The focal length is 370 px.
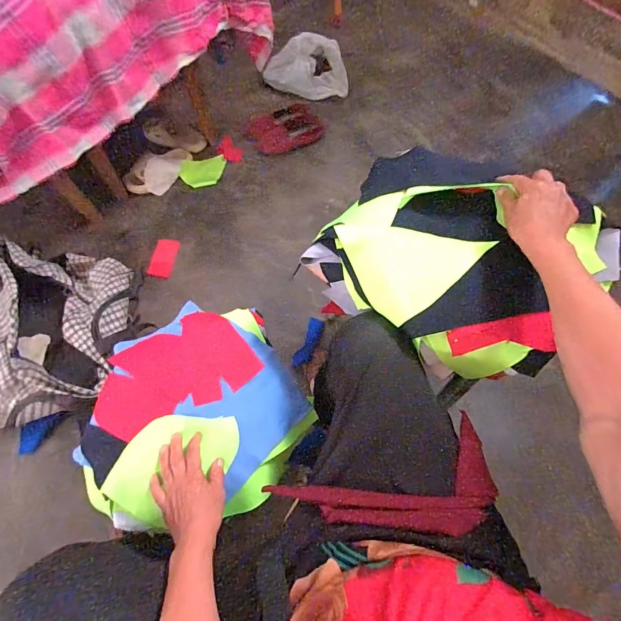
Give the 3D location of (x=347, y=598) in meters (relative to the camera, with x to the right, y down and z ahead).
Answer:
(0.033, 0.260, 0.331)

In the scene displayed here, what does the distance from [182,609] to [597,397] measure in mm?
487

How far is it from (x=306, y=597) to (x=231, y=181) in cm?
110.0

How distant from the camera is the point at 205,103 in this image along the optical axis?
1.190 meters

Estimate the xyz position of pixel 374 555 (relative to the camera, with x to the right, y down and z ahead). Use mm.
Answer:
(66, 252, 377)

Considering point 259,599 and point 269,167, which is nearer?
point 259,599

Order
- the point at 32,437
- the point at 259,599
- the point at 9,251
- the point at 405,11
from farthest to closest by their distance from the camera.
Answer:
the point at 405,11 → the point at 9,251 → the point at 32,437 → the point at 259,599

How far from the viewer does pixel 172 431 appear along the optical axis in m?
0.578

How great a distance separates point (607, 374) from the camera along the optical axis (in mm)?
366

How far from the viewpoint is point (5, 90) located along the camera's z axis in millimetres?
689

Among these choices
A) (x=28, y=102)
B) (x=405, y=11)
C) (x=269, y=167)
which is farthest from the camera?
(x=405, y=11)

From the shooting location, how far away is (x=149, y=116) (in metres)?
1.113

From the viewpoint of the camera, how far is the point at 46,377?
0.808 metres

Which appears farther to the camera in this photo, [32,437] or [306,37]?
[306,37]

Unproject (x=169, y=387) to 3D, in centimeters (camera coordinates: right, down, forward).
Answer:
(-23.0, 12.4, 59.5)

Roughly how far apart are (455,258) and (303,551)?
410 mm

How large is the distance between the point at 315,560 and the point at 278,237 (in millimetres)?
849

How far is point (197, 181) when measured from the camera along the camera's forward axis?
1189 millimetres

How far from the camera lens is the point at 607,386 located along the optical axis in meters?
0.362

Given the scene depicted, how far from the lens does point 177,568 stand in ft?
1.418

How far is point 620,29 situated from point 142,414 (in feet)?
7.053

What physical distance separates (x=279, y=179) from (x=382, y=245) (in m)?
0.764

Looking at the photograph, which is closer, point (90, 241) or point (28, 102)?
point (28, 102)
